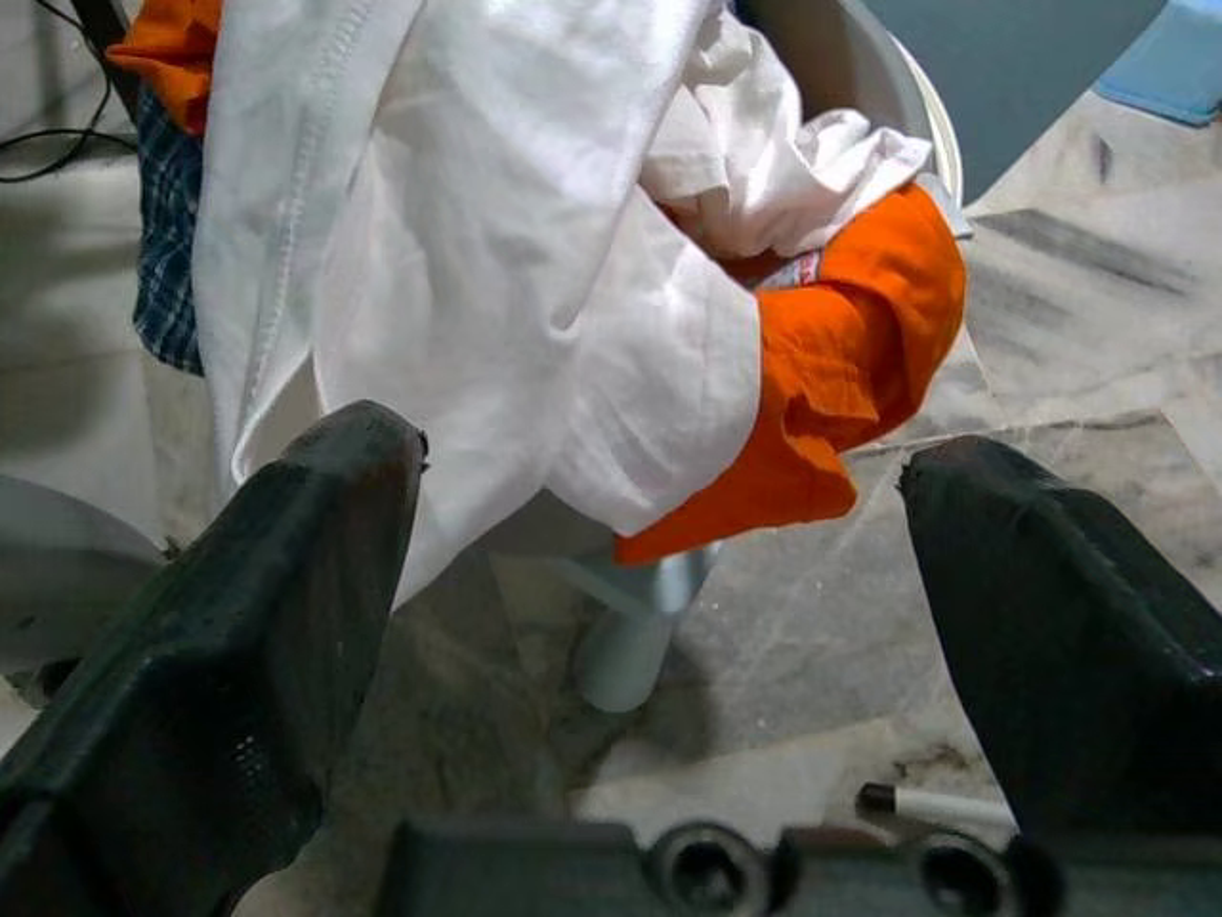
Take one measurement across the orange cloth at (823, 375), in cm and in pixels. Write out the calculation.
Actual span ≈ 15.3 cm
Opposite edges: (734, 533), (926, 194)
Apparent span = √((926 − 734)² + (533 − 194)²) = 390 px
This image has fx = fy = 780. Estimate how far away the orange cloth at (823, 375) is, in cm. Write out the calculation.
Distance from the camera = focal length × actual span / apparent span = 780 × 15.3 / 390 = 30.6 cm
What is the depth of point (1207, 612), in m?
0.06
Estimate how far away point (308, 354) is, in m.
0.23
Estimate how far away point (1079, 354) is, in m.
1.08
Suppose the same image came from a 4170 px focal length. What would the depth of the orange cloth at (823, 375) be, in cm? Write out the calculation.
Distance from the camera = focal length × actual span / apparent span = 4170 × 15.3 / 390 = 163.6 cm
